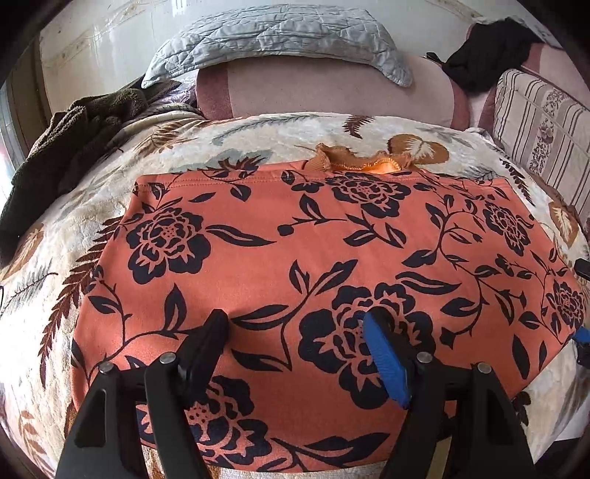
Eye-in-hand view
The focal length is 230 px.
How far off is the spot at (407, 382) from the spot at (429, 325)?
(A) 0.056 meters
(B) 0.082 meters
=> (A)
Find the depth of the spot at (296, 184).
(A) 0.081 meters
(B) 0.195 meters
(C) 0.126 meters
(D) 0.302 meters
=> (B)
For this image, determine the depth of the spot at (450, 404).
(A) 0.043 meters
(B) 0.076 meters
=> (B)
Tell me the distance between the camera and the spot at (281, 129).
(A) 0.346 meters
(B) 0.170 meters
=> (A)
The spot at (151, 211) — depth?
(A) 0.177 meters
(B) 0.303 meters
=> (A)
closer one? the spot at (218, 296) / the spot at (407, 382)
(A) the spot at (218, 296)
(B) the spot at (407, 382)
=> (B)
